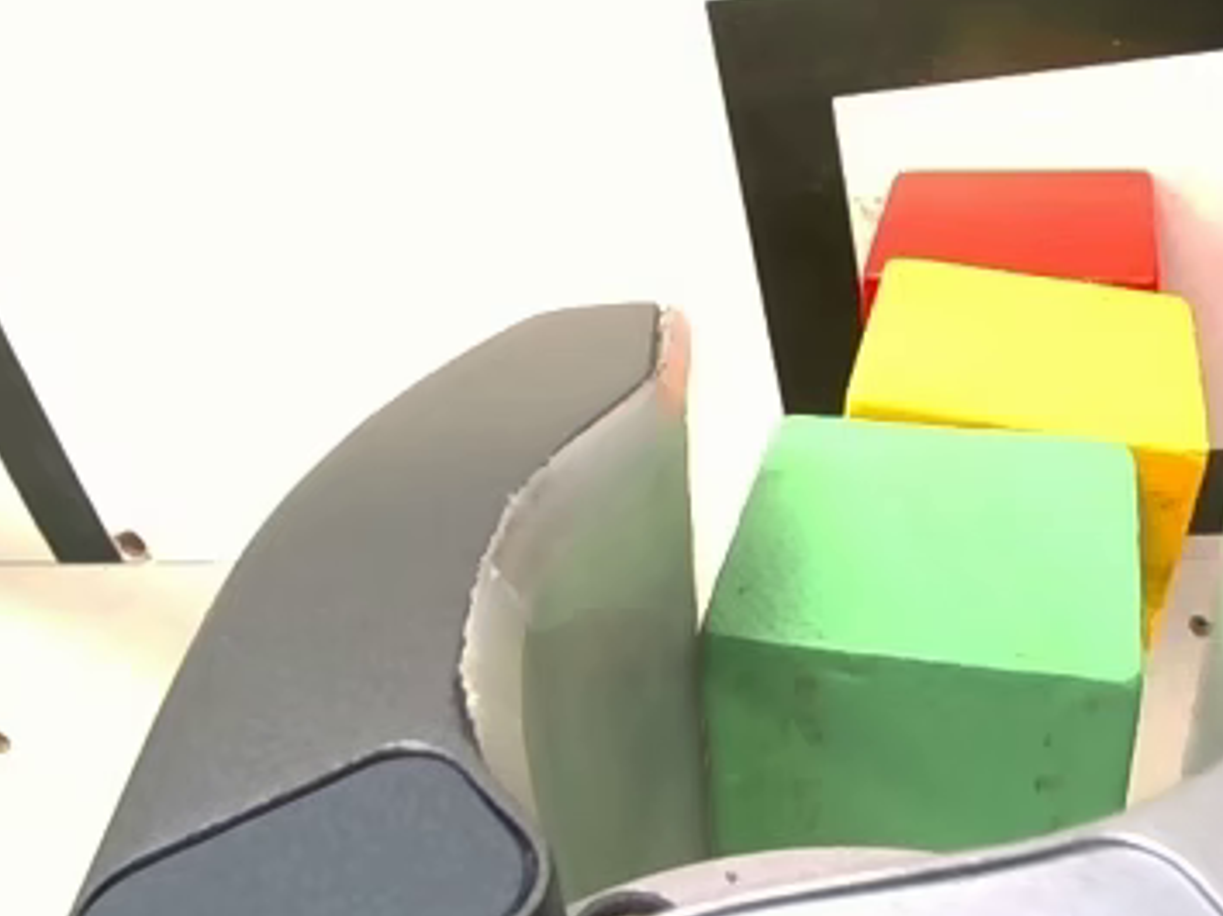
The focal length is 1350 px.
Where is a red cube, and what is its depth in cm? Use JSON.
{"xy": [1079, 226], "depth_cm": 20.1}
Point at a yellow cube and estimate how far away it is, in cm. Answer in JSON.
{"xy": [965, 347], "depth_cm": 16.8}
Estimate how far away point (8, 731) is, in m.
0.376
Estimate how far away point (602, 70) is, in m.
0.227
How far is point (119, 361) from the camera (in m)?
0.291
